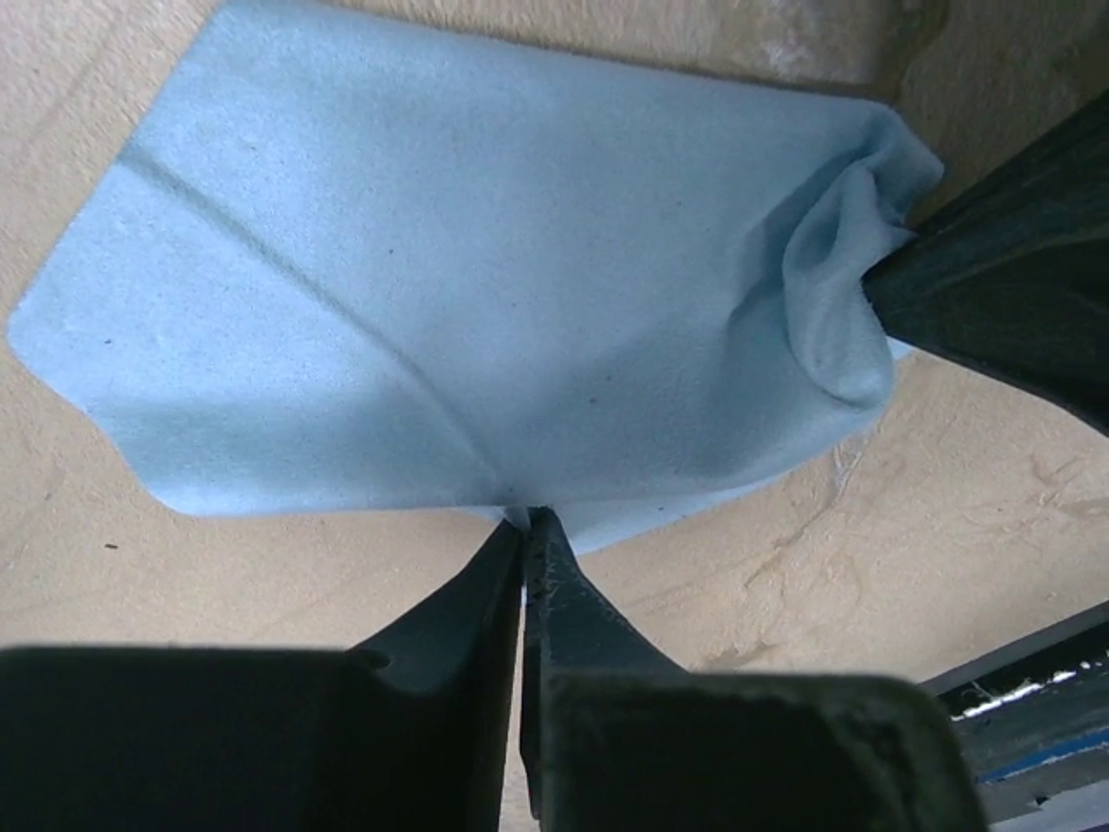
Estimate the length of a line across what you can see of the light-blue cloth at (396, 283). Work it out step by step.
Actual span ≈ 12.1 cm
Edge pixels: (70, 226), (890, 370)
Apparent span = √((890 - 70)² + (370 - 226)²) = 833 px
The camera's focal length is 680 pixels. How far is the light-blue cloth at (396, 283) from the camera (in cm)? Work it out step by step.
Depth = focal length · actual span / apparent span = 680 · 12.1 / 833 = 9.9 cm
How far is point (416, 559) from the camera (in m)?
0.153
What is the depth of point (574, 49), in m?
0.080
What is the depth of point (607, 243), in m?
0.099
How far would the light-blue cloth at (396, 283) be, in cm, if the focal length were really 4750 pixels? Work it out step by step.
Depth = focal length · actual span / apparent span = 4750 · 12.1 / 833 = 69.0 cm
